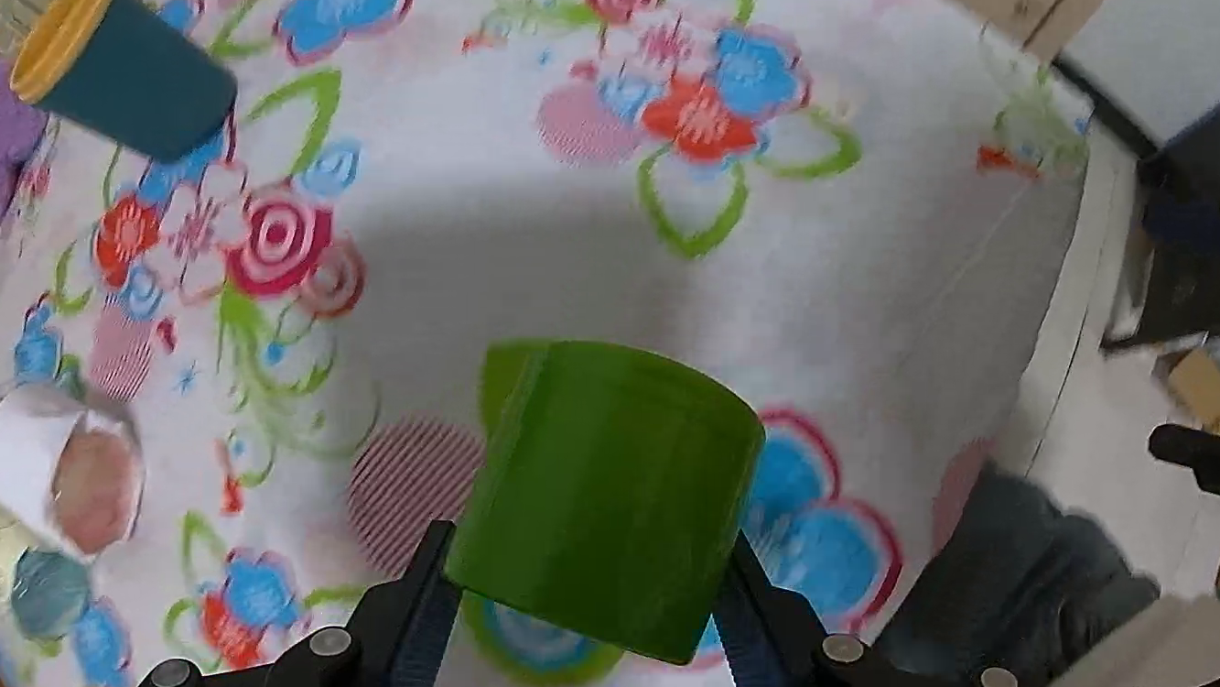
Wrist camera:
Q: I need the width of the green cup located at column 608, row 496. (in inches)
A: 1.8in
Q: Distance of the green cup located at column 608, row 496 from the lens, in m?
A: 0.085m
